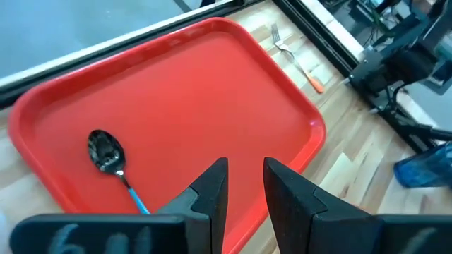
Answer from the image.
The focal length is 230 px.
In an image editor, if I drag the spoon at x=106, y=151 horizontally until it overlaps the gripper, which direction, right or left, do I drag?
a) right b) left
a
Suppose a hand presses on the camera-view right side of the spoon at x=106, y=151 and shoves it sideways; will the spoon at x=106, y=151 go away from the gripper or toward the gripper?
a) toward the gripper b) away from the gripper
b
